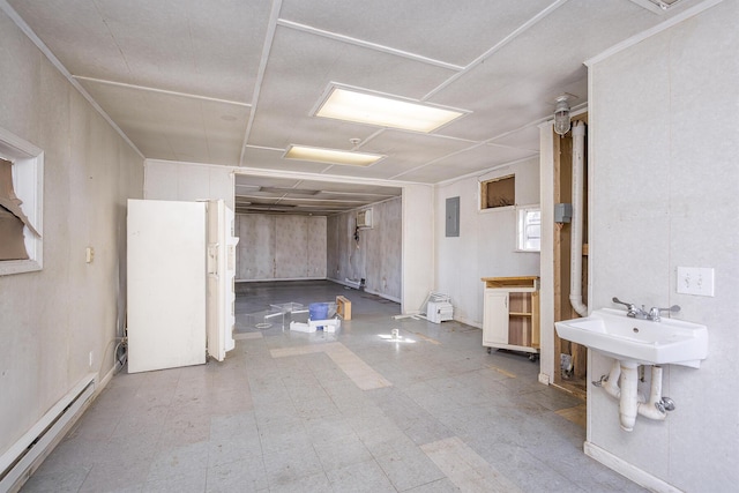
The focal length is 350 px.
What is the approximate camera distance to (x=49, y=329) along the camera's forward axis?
7.38 ft

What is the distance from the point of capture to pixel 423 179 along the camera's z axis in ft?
20.5

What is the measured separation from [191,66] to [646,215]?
9.66 ft

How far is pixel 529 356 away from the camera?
4.16 meters

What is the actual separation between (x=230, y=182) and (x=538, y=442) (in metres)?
4.87

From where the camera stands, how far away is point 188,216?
3.76 metres

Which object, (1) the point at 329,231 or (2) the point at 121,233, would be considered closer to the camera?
(2) the point at 121,233

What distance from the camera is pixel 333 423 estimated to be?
2.59m

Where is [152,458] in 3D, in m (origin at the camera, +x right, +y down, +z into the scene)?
(-1.34, 1.31, 2.15)

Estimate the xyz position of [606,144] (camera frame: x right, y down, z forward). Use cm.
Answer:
(149, -64, 219)

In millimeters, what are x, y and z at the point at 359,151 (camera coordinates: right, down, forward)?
(-125, -1208, 4453)

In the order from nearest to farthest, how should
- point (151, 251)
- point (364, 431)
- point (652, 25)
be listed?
point (652, 25) < point (364, 431) < point (151, 251)

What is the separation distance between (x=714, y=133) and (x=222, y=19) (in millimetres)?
2531

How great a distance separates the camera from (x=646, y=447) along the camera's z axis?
77.0 inches

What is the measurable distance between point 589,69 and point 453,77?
0.86m

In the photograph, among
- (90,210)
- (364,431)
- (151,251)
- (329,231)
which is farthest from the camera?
(329,231)

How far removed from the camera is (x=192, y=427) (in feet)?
8.28

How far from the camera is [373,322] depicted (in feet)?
19.5

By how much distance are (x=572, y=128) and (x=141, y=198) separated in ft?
17.0

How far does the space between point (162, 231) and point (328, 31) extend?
9.19ft

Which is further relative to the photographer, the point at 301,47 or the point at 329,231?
the point at 329,231

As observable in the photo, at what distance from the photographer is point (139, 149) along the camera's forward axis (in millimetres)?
4312

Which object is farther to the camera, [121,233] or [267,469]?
[121,233]
